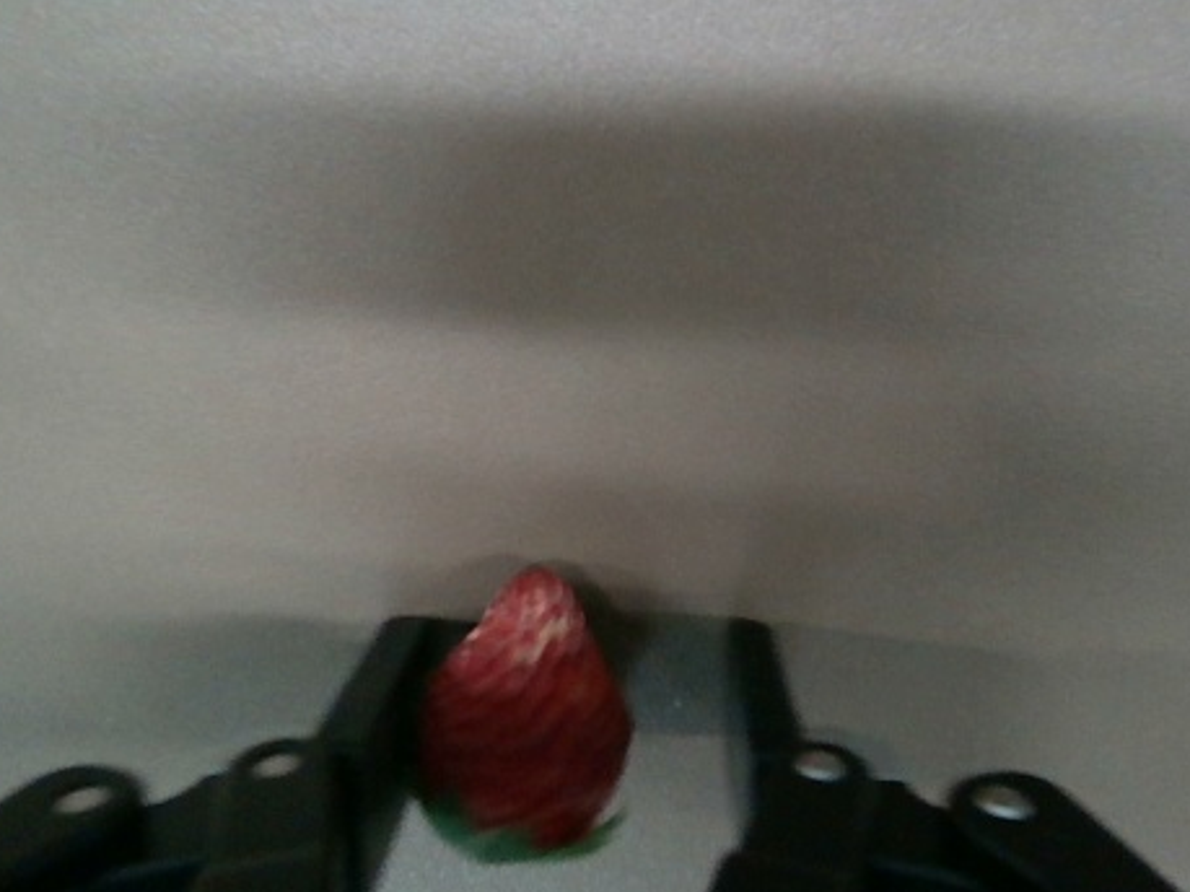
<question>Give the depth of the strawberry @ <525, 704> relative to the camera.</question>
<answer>~12.4 centimetres</answer>
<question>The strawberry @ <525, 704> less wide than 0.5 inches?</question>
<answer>no</answer>
